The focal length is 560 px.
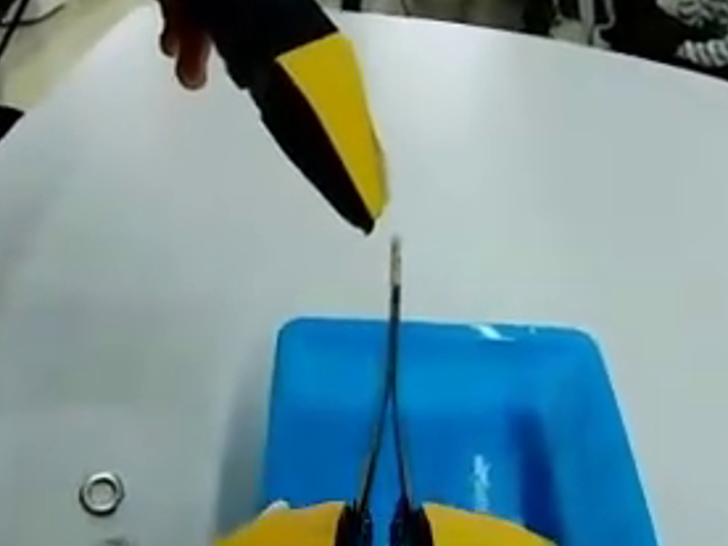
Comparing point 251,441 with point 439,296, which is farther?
point 439,296

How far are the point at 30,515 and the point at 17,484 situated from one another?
16 mm

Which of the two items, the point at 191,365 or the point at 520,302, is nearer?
the point at 191,365

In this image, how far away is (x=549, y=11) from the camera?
79.00 inches

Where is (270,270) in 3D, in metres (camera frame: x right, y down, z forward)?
(-0.050, -0.001, 0.294)

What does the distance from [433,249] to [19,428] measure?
0.238 m

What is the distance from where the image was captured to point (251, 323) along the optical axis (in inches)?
10.48

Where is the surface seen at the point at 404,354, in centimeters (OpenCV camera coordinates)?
(1.5, 3.1, 20.8)

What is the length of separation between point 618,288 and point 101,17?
10.381 feet

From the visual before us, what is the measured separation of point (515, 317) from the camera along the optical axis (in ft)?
0.929

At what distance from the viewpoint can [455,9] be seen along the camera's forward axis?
281.8cm

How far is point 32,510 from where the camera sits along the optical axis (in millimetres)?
181

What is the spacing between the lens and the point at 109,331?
252 mm

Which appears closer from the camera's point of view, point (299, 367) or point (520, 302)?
point (299, 367)

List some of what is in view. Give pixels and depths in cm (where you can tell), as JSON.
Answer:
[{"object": "tweezers", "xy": [391, 362]}, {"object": "container", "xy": [557, 457], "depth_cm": 20.9}]

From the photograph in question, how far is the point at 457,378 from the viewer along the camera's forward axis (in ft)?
0.718

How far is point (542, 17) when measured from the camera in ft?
6.411

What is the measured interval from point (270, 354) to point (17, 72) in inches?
102.50
